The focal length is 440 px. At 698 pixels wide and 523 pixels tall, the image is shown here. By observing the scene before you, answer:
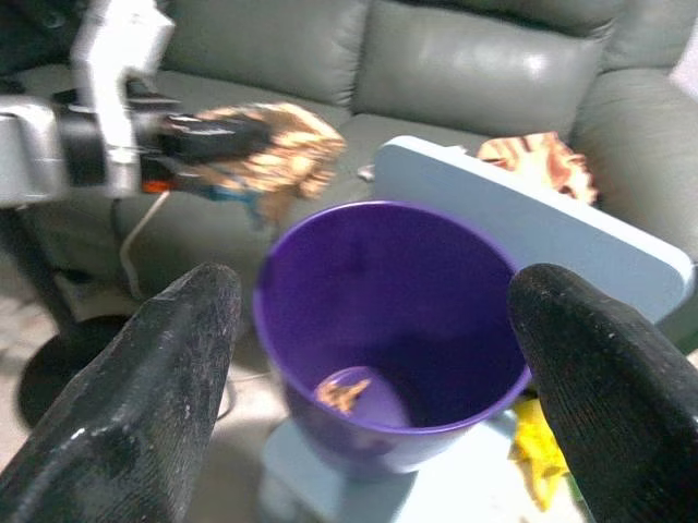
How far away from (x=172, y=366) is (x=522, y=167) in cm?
87.4

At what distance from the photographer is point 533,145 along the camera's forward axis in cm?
88.6

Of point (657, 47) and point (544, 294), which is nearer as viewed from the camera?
point (544, 294)

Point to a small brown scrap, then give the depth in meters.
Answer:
(340,388), 0.645 meters

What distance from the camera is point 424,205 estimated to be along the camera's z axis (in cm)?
55.3

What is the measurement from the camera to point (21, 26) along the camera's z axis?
935mm

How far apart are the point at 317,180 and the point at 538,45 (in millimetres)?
805

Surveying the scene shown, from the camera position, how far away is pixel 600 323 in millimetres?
70

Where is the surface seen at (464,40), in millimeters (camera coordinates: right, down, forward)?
(249, -459, 934)

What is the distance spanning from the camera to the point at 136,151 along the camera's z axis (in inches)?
10.30

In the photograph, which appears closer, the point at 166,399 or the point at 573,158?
the point at 166,399

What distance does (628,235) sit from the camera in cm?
43.9

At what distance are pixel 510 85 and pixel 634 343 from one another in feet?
3.247

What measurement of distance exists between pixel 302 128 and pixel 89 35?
0.490ft

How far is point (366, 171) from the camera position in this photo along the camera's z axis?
81.5 centimetres

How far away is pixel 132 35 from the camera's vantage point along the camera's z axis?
246 mm

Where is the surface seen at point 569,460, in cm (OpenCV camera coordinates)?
(4.0, 3.7, 7.9)

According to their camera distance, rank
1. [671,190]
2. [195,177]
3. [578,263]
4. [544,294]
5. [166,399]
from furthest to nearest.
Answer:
[671,190], [578,263], [195,177], [544,294], [166,399]
